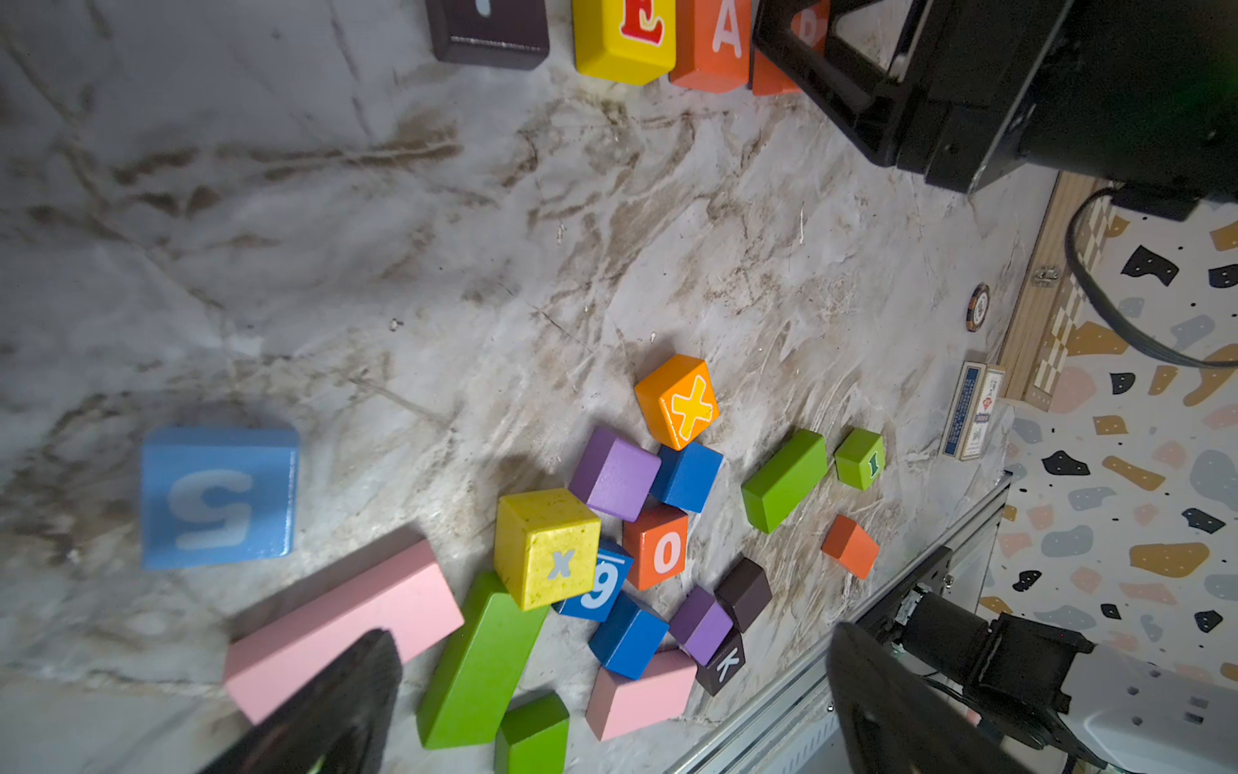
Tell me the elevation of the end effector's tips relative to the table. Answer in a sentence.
The fingertips are 8.8 cm off the table.
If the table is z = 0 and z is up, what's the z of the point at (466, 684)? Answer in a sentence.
Measured up from the table, the point at (466, 684) is at 1.5 cm.
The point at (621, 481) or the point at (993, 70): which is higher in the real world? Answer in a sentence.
The one that's higher is the point at (993, 70).
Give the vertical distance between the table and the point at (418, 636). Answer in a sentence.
Relative to the table, the height of the point at (418, 636) is 1.6 cm.
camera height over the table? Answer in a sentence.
The camera is 15.2 cm above the table.
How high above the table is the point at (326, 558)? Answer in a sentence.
The point at (326, 558) is 0.0 cm above the table.
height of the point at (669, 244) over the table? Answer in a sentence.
The point at (669, 244) is 0.0 cm above the table.
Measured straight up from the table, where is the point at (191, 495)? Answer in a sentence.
The point at (191, 495) is 1.6 cm above the table.
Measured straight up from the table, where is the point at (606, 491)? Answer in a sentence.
The point at (606, 491) is 1.6 cm above the table.
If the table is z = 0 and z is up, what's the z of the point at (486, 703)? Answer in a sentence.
The point at (486, 703) is 1.6 cm above the table.
